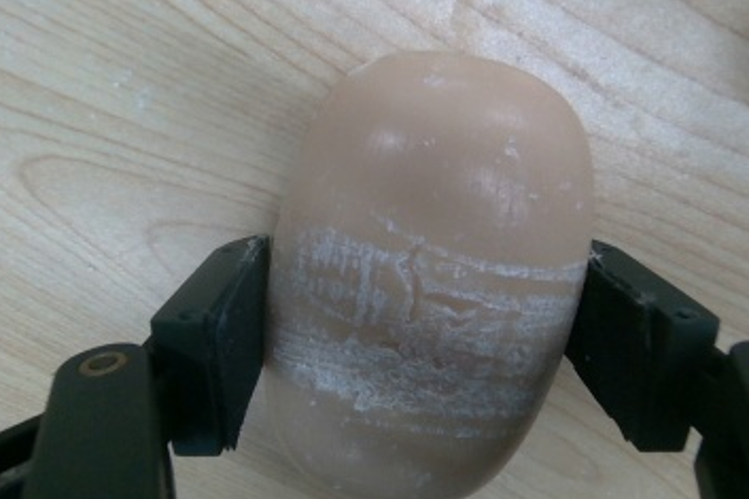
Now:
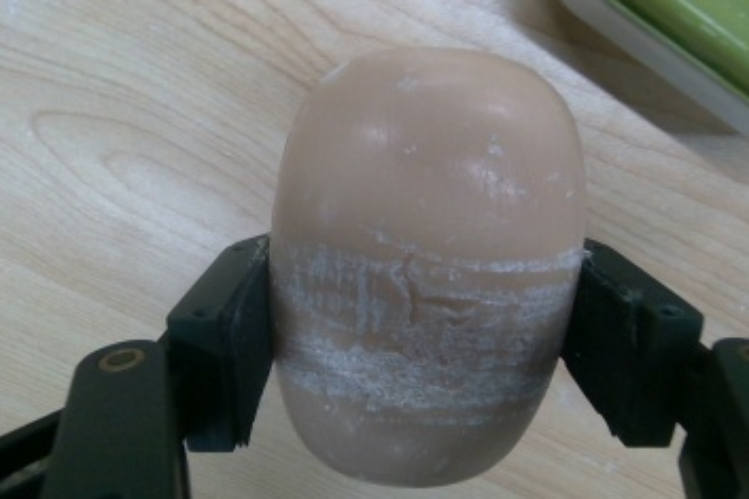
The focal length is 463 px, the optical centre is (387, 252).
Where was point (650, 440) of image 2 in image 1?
on the gripper
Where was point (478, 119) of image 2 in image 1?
moved
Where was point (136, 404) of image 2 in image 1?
on the gripper
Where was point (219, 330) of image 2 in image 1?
on the gripper
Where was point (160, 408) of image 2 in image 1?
on the gripper
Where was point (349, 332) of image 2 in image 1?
moved
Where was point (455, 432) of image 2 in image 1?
moved
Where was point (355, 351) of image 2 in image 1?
moved
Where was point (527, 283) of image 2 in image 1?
moved
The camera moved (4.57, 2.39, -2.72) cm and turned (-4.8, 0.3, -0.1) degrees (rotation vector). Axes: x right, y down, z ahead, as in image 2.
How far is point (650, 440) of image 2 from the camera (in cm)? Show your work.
Match in image 1: it moves with the camera, so can't triangulate
Estimated depth ≈ 7.6 cm
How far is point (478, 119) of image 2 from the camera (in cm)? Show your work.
Match in image 1: it moved, so can't triangulate
Estimated depth ≈ 6.9 cm
